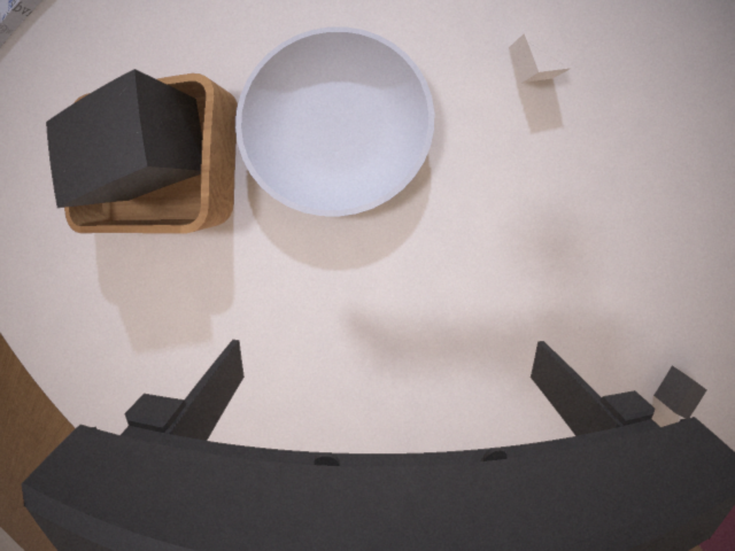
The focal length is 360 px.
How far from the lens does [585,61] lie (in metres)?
0.170

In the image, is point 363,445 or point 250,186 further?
point 363,445

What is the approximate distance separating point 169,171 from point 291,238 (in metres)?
0.076

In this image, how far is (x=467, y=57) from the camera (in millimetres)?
172

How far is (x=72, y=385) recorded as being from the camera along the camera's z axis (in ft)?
0.720

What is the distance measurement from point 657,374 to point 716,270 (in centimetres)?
10.4

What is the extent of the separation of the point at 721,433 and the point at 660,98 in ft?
1.278

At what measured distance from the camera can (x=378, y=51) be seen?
157 millimetres

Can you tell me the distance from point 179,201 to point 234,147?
45 mm

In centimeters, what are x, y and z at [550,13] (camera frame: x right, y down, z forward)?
(11.5, -16.5, 16.2)

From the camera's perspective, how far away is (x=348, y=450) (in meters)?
0.229

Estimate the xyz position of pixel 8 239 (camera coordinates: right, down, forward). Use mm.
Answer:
(-297, -30, 190)

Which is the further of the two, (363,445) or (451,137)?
(363,445)

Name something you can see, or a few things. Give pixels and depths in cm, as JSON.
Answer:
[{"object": "bowl", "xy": [334, 121], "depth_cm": 17.7}, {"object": "block", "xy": [124, 141], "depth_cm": 11.8}, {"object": "cube", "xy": [680, 393], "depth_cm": 20.0}]

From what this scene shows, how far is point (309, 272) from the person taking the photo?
0.654 ft

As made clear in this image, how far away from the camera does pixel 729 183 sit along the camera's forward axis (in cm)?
18.5

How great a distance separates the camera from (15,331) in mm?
209
